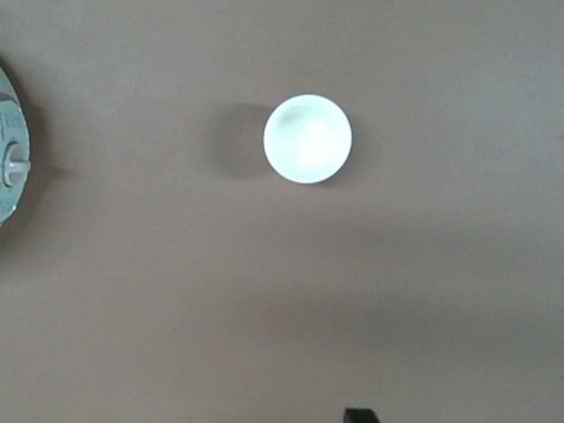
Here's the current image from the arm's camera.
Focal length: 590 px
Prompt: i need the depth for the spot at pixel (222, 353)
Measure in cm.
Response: Looks like 63.4 cm.

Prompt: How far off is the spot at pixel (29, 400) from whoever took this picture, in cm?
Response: Somewhere near 61.8 cm.

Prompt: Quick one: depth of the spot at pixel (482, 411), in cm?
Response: That's 67.1 cm.

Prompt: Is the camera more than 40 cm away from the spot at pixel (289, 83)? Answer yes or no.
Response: Yes.

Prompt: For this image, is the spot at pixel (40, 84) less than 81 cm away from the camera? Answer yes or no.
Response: Yes.

